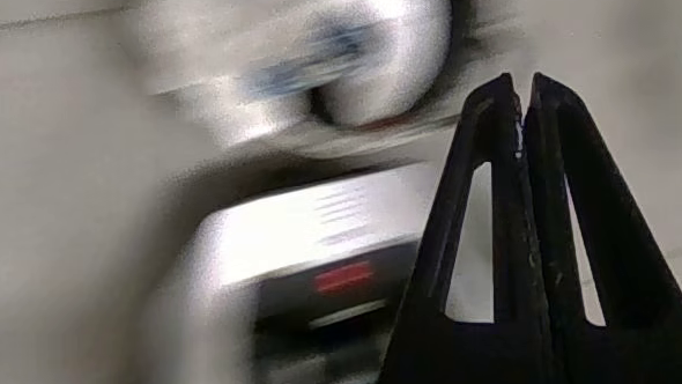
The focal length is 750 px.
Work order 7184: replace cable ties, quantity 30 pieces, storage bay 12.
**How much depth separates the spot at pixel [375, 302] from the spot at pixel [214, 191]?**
18.8 cm

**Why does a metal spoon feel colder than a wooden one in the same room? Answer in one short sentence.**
Metal conducts heat away from your hand faster than wood does.

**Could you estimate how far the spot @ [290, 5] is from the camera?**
74.1 cm

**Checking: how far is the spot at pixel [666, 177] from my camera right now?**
140.9 cm

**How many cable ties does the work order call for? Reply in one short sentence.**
The work order calls for 30 pieces.

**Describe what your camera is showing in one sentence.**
A black two-fingered gripper is in front of a motion-blurred scene with a white and black boxy object bearing a red patch, and a rounded white object with blue markings, on a pale surface.

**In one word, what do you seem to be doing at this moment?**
Moving

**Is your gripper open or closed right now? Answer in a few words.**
Closed, or very nearly so.

